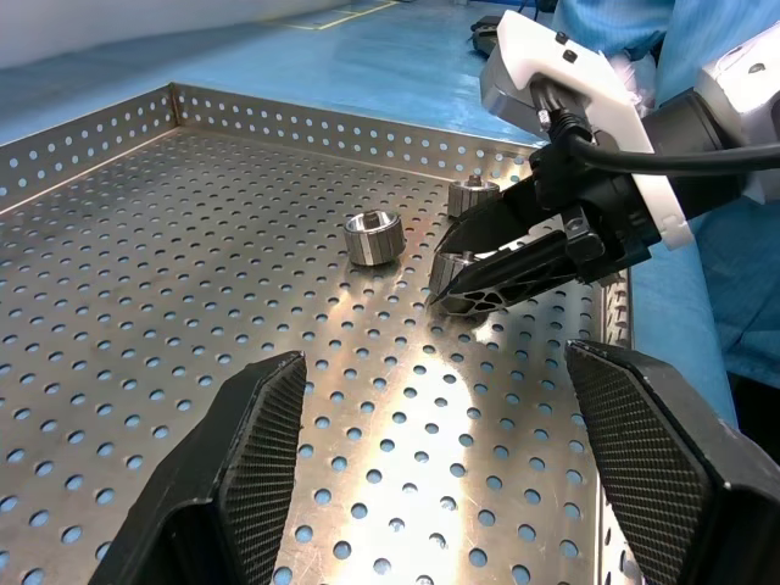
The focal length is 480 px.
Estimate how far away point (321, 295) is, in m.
0.27
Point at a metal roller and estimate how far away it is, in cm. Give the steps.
Location: (372, 232)
Edges: (346, 243), (402, 232)
Span in pixels = √((402 - 346)² + (243 - 232)²) = 57 px
Real span ≈ 3.5 cm
Distance from the camera = focal length · real span / span in pixels = 480 · 3.5 / 57 = 29.5 cm
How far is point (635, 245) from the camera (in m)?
0.19
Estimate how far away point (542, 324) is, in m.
0.26
